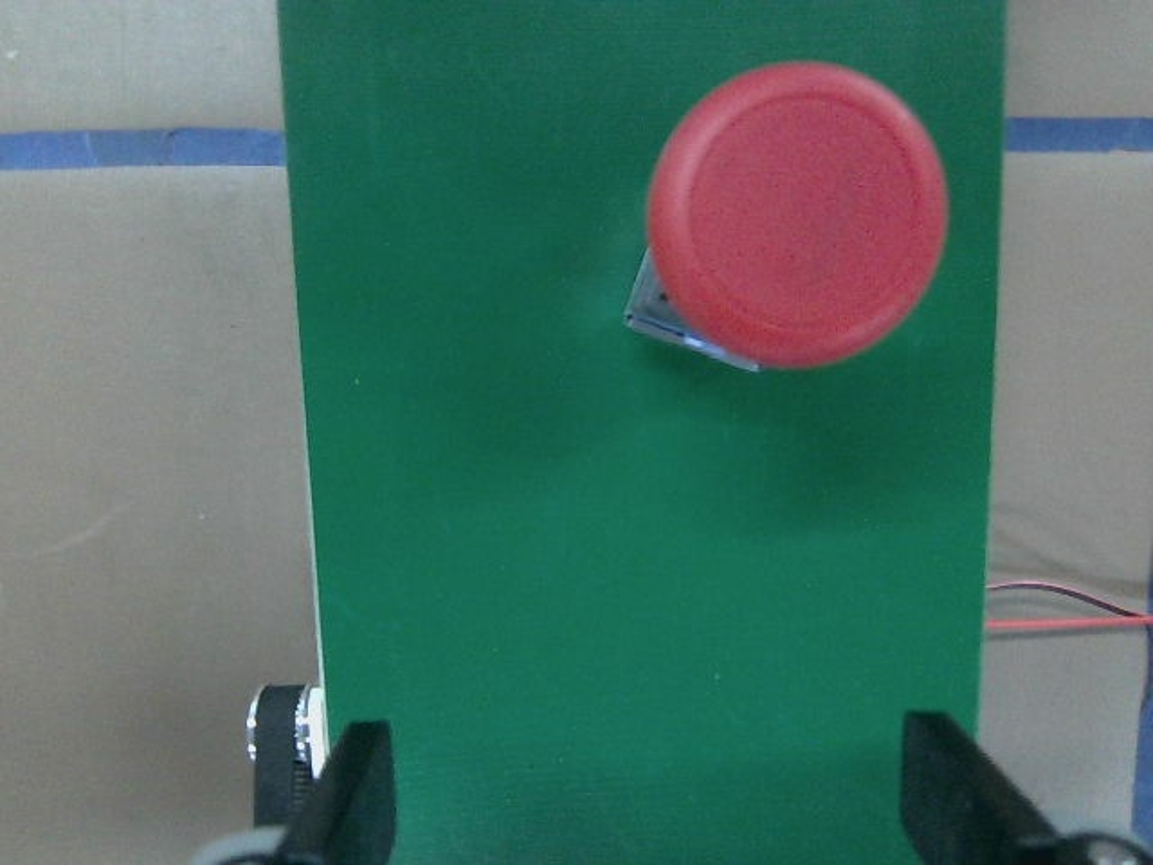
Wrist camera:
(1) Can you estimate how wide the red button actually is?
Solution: 4.5cm
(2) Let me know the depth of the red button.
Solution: 12.3cm
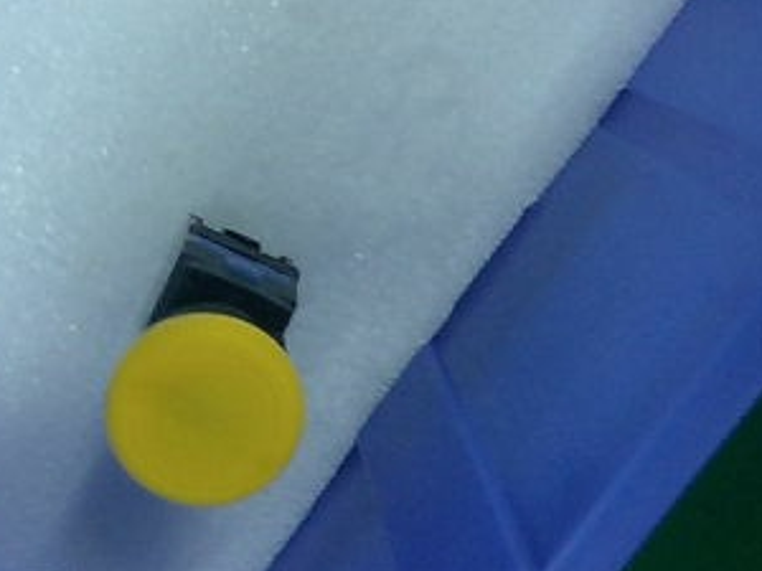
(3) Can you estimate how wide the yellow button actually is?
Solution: 3.7cm
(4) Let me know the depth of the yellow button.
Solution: 22.2cm
